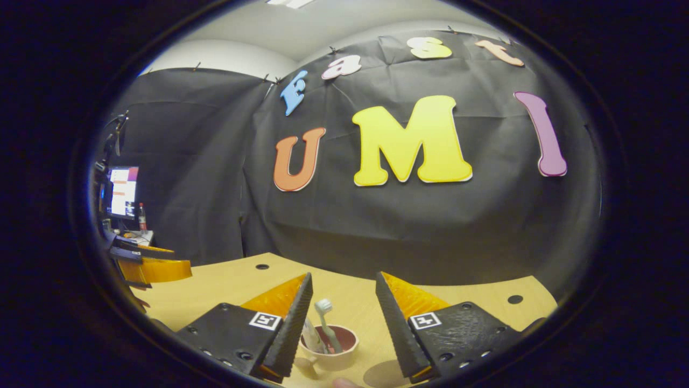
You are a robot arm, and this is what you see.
quick q: the surface at (x=354, y=260) farther from cam than the surface at (x=276, y=179)?
No
In the actual world, the wooden table at (x=232, y=291) is how far from the surface at (x=285, y=157) (millimetres)?
Close to 676 mm.
depth check: the surface at (x=459, y=120) vs the surface at (x=285, y=157), which is farther
The surface at (x=285, y=157) sits farther back.
Of the surface at (x=288, y=182) and the wooden table at (x=232, y=291), is the latter farther from the camera?
No
